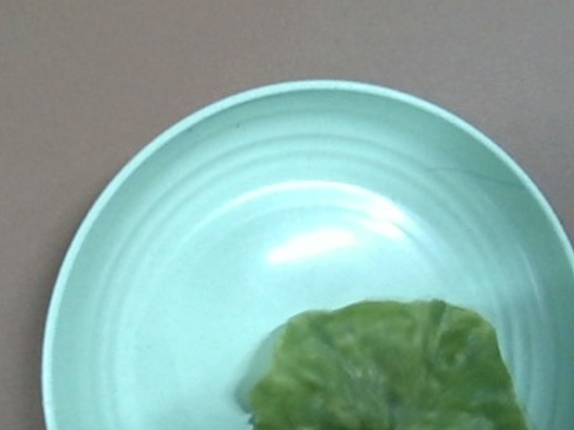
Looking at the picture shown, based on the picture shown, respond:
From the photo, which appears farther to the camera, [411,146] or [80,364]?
[411,146]

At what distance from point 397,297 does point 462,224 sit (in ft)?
0.129

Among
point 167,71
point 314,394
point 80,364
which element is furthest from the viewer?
point 167,71

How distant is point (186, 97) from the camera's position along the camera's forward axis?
26.4cm

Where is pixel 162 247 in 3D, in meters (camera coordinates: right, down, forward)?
(-0.046, 0.012, 0.245)

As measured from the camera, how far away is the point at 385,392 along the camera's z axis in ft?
0.809

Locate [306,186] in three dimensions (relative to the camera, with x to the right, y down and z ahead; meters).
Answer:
(0.007, -0.011, 0.265)

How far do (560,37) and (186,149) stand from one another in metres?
0.177

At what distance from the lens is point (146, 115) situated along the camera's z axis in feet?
0.851

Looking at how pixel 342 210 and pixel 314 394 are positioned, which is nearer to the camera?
pixel 314 394

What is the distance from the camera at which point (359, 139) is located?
10.52 inches

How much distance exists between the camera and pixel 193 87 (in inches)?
10.44

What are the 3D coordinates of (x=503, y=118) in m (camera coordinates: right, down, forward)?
(0.092, -0.040, 0.296)

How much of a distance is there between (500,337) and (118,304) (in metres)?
0.151

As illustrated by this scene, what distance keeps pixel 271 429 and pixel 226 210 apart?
3.27 inches

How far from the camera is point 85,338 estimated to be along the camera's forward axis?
0.225 metres

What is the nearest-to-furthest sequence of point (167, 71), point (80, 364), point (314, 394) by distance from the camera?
point (80, 364) < point (314, 394) < point (167, 71)

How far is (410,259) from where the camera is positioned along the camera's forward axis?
10.65 inches

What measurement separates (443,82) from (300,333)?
0.405 feet

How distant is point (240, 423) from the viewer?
242 millimetres

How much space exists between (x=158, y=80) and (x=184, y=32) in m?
0.022

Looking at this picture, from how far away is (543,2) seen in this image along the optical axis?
0.308 metres

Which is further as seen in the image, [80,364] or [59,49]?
[59,49]
